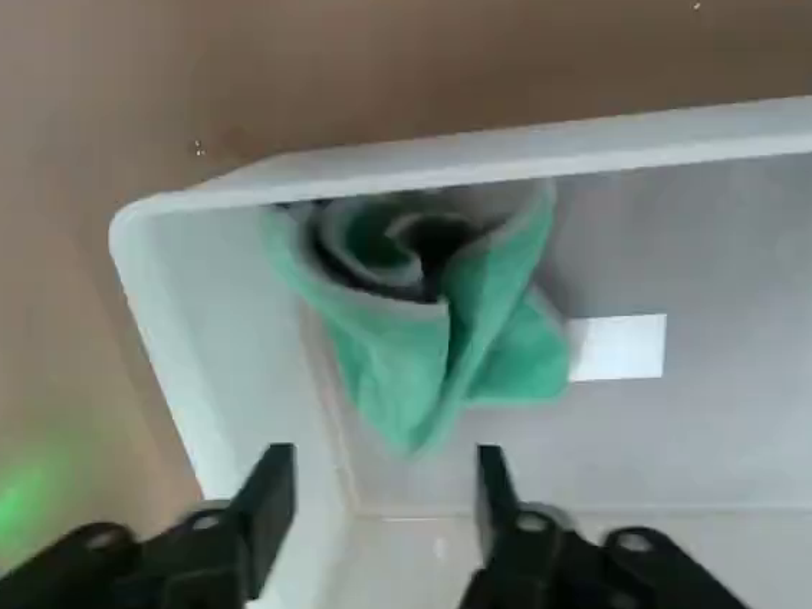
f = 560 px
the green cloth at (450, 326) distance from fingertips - 3 inches
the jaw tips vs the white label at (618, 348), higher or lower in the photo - lower
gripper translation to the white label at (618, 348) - 4 inches right, 0 inches up, 5 inches forward
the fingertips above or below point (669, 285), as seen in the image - below
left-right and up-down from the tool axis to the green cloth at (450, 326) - 1 inch right, 1 inch up
